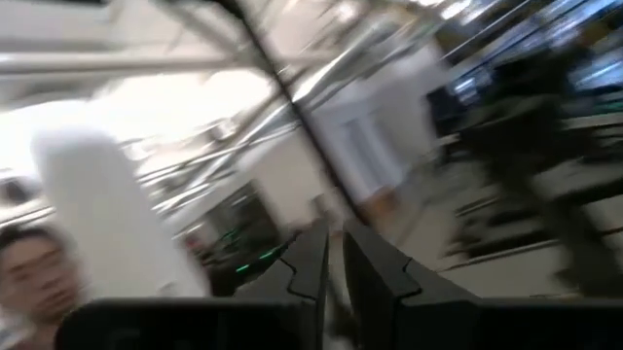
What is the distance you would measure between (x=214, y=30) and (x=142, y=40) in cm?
66.8

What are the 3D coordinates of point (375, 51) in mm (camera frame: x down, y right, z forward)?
(-1806, 953, 4507)

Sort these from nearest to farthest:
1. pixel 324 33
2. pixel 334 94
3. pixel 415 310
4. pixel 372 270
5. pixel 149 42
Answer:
1. pixel 415 310
2. pixel 372 270
3. pixel 149 42
4. pixel 324 33
5. pixel 334 94

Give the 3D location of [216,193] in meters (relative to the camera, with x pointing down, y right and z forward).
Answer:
(0.245, -1.313, 4.487)

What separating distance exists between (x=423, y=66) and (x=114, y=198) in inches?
158.30

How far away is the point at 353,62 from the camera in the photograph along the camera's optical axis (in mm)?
4597

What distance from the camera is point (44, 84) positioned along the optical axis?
242.3 cm

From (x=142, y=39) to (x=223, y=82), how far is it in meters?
1.305

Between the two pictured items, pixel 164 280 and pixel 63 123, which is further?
pixel 63 123

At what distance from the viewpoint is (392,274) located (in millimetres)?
69

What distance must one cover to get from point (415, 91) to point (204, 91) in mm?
2809

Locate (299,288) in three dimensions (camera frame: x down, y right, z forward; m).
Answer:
(0.022, -0.002, 0.061)

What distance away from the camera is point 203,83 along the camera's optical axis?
3.620 m

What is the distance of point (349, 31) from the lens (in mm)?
4297

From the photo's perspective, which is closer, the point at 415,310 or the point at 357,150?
the point at 415,310

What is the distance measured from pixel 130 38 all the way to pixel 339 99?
2.944m

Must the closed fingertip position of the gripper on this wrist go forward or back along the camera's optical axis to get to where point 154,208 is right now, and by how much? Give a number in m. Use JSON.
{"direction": "forward", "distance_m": 1.877}

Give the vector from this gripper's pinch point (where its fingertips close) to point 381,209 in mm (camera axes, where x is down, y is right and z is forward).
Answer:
(418, 952, 4093)

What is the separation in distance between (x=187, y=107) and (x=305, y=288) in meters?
4.083

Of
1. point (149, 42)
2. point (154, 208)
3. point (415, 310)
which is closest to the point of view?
point (415, 310)

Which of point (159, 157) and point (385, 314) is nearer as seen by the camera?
point (385, 314)

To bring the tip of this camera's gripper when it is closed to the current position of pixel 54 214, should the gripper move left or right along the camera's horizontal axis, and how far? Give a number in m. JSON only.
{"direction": "left", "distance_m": 1.389}

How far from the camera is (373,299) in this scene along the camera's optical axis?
79mm

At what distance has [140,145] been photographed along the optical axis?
3727 millimetres

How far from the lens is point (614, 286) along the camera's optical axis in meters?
0.541

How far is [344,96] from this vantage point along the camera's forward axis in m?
4.740

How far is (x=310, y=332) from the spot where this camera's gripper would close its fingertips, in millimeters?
65
